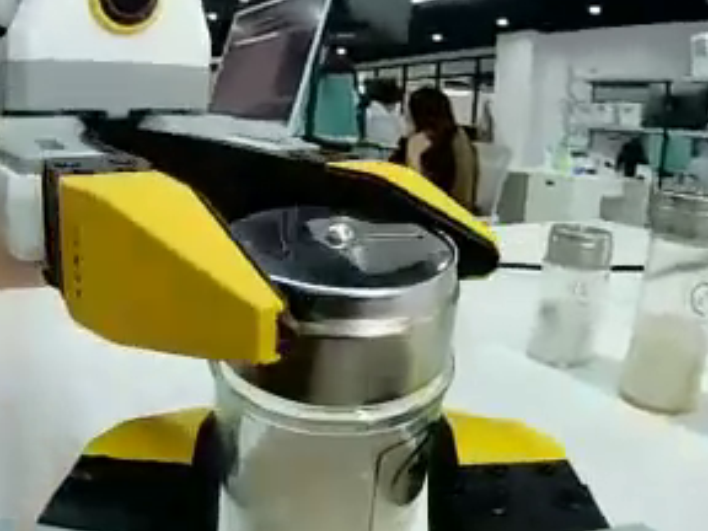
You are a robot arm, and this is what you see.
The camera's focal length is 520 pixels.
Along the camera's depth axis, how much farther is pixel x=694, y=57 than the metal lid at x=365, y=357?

400 cm

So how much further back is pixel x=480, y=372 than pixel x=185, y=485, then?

23 cm

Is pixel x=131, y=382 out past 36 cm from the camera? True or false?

false

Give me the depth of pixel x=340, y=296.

8 cm

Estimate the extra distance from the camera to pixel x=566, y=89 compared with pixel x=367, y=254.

520 cm

